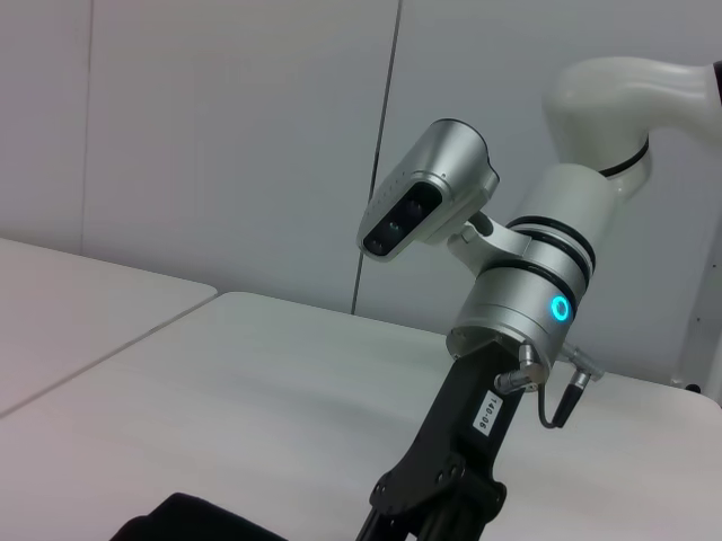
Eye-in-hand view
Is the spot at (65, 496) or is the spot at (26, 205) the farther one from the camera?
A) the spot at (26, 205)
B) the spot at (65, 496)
A
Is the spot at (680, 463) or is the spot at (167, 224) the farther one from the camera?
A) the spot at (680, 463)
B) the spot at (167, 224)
B
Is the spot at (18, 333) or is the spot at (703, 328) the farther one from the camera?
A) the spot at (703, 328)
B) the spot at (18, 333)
A
